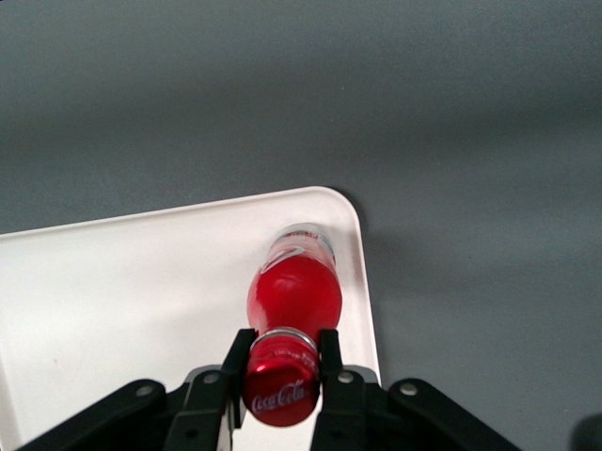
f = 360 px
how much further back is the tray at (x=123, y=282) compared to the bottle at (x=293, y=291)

Approx. 6.3 inches

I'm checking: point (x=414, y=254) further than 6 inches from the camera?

Yep

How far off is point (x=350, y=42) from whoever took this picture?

Approx. 11.1 inches

